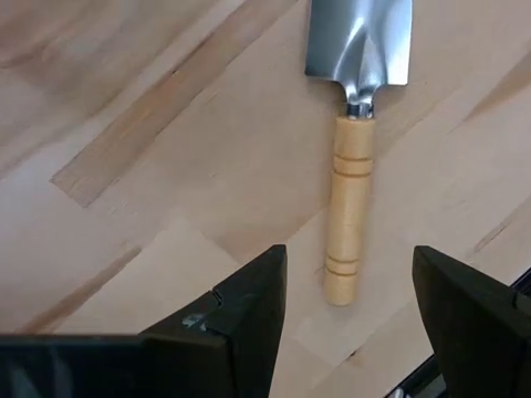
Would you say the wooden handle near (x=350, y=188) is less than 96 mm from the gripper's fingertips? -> yes
